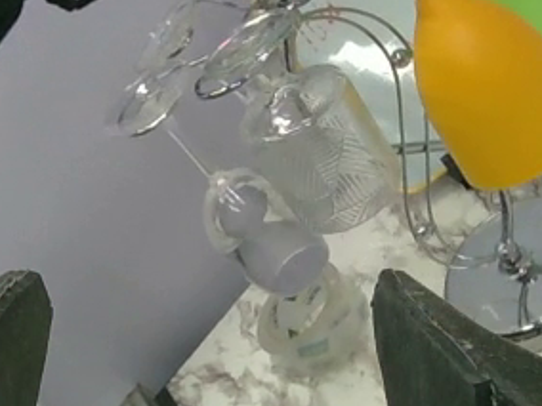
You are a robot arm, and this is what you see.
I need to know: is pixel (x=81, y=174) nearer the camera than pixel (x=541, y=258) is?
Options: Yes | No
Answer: No
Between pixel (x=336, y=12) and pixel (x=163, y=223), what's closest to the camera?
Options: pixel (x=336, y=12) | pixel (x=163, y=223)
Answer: pixel (x=336, y=12)
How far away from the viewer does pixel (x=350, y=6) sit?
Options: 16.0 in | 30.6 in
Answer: 30.6 in
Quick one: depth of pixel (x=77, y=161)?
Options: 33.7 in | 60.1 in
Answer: 33.7 in
